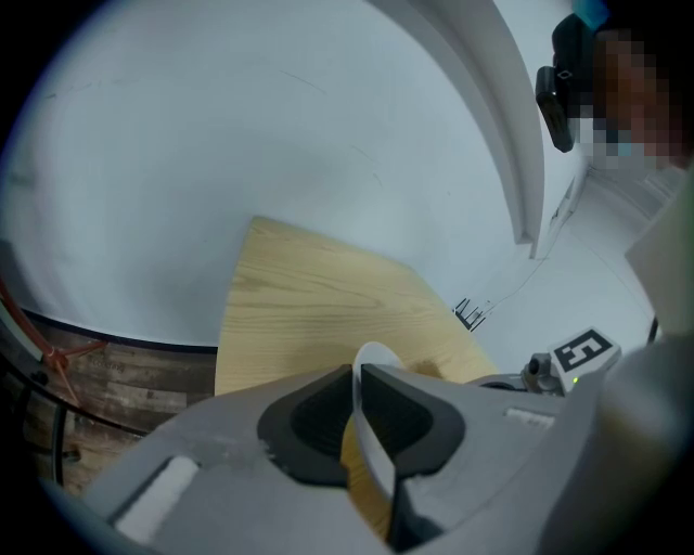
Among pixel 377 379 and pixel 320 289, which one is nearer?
pixel 377 379

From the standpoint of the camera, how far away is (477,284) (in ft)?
3.37

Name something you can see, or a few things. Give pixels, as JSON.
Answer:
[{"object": "plate", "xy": [376, 446]}]

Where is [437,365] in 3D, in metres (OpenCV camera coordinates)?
(0.150, 0.145, 0.242)

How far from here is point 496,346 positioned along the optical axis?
4.780 feet

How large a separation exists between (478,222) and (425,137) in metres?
0.51

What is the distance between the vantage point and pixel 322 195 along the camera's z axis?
0.36 m

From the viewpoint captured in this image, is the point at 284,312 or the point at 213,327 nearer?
the point at 284,312

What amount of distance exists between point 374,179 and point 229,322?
426 mm

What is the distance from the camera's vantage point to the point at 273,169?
0.28 m

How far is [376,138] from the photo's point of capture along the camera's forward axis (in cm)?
30.7

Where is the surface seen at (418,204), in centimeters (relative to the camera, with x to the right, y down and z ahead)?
(21.5, -24.2, 46.8)

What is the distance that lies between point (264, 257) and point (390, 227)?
388mm

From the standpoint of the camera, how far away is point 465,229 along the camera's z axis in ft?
2.03

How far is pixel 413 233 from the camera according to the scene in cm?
53.8

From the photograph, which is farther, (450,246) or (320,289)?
(450,246)

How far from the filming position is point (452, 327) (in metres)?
0.38

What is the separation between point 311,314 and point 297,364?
0.07 m
